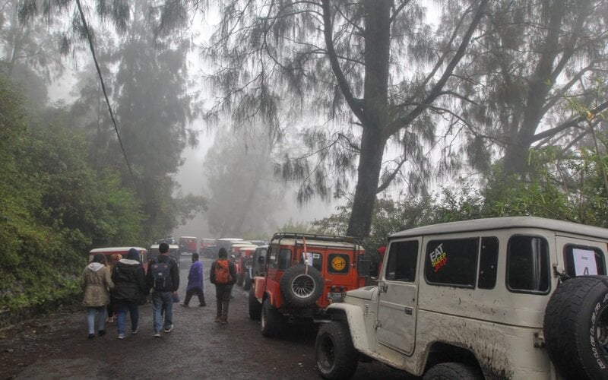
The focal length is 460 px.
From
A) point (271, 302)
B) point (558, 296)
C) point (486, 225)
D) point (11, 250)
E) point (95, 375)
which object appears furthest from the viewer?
point (11, 250)

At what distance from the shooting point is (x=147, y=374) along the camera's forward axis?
6039 mm

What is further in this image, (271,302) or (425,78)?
(425,78)

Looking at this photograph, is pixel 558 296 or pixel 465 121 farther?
pixel 465 121

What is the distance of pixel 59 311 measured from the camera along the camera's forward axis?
11188 millimetres

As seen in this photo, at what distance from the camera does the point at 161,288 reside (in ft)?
26.8

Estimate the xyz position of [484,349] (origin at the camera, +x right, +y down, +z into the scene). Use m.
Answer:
(1.43, 1.26, 3.61)

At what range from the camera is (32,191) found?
13.6 meters

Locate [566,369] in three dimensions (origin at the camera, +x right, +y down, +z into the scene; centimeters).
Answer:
(177, 121, 309)

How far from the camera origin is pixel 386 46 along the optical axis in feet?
40.7

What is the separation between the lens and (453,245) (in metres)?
4.27

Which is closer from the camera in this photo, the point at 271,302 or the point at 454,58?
the point at 271,302

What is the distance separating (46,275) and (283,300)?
803 centimetres

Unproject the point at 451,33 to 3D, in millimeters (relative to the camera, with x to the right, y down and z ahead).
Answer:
(4222, -4506, 13125)

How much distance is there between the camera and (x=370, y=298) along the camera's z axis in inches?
214

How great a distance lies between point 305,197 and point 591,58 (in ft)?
26.2

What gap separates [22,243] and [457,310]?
36.9ft

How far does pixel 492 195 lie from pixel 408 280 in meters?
5.59

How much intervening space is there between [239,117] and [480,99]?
6.14 meters

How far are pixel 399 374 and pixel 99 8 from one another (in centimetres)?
889

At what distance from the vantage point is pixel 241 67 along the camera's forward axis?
38.3 feet

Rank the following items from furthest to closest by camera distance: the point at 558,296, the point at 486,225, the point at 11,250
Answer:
1. the point at 11,250
2. the point at 486,225
3. the point at 558,296

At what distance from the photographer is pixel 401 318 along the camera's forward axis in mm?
4699
